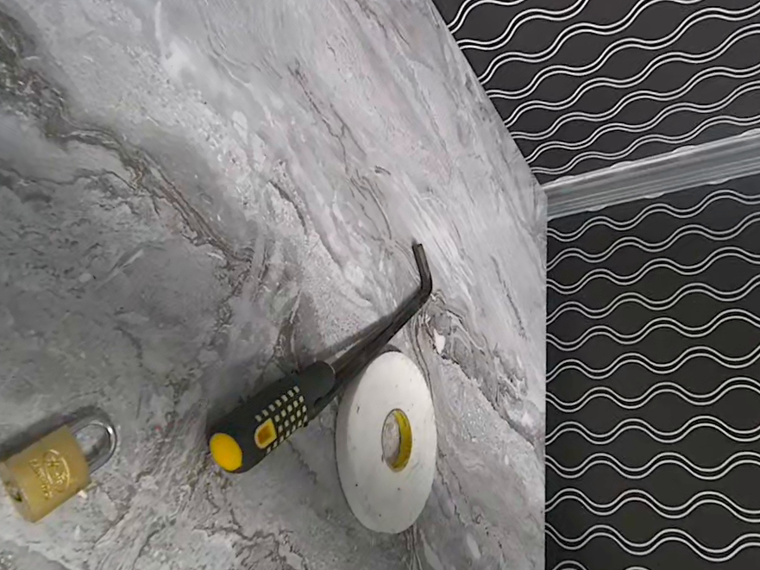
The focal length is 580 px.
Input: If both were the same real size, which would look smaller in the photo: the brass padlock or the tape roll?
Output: the tape roll
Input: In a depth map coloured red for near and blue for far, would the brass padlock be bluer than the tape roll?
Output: no
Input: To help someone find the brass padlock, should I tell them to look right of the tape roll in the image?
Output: no
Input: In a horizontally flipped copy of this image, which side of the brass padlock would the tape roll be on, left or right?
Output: left
